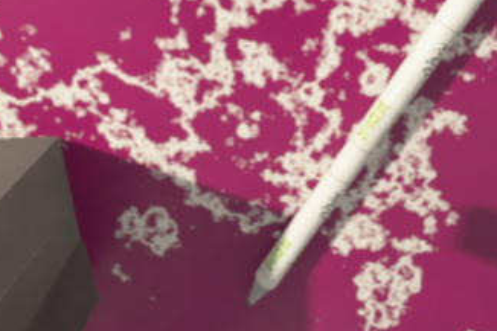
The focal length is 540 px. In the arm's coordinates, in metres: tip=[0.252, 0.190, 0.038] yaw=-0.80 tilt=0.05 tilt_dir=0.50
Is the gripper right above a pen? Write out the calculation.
Pen: at (409, 77)
Spot straight below the gripper: (344, 121)
Error right in the image: about 0.017 m
Error up in the image: about 0.016 m
Image right, in the arm's axes = (cos(yaw), sin(yaw)) = (cos(-0.80), sin(-0.80)) = (0.697, -0.717)
Image up, in the arm's axes = (-sin(yaw), cos(yaw)) = (0.717, 0.697)
Move = error right * image right + error up * image up = 0.017 * (0.697, -0.717) + 0.016 * (0.717, 0.697) = (0.023, -0.001) m
Goal = tip + move = (0.252, 0.190) + (0.023, -0.001) = (0.275, 0.189) m
Length of the move = sqrt(0.023^2 + (-0.001)^2) = 0.023 m
Lined up (within 0.02 m)? 0.023 >= 0.02, so no
